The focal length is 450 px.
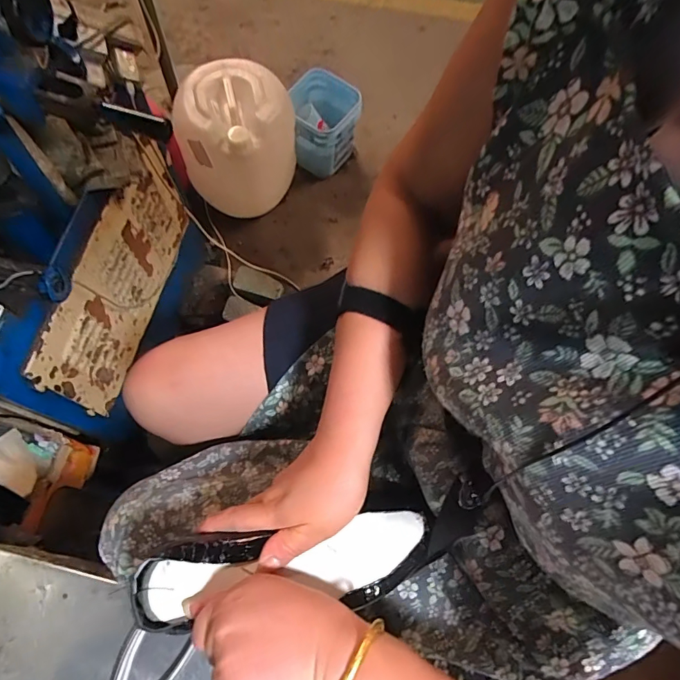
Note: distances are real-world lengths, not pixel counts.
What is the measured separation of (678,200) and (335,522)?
0.27 m

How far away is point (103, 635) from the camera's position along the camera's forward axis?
0.40m

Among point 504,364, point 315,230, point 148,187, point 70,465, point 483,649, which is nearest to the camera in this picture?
point 504,364

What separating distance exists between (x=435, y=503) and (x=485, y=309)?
7.50 inches

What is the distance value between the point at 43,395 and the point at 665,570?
0.89 meters

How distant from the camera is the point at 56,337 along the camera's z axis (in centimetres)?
77.7

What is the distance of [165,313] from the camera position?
4.234 feet

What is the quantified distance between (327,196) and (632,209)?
1.53 meters

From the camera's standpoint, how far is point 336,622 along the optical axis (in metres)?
0.27

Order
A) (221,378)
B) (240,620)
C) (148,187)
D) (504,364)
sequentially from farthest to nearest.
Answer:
(148,187), (221,378), (240,620), (504,364)

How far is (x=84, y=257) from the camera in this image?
81.5cm

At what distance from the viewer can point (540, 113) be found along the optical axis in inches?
8.36

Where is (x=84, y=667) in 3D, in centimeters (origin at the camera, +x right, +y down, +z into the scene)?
(-25.4, 32.4, 38.5)

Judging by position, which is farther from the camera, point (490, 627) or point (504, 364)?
point (490, 627)

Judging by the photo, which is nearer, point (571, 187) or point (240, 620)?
point (571, 187)

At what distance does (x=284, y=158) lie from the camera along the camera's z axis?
146.9 cm

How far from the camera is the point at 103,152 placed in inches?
32.53

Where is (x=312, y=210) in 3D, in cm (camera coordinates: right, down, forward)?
(-10.4, -42.3, 159.5)

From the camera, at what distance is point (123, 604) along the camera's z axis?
40.9 centimetres

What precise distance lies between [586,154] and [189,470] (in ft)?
1.43

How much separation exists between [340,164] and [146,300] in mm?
901

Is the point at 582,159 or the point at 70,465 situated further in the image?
the point at 70,465

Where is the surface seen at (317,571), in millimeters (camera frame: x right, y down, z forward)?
(-18, 181, 324)
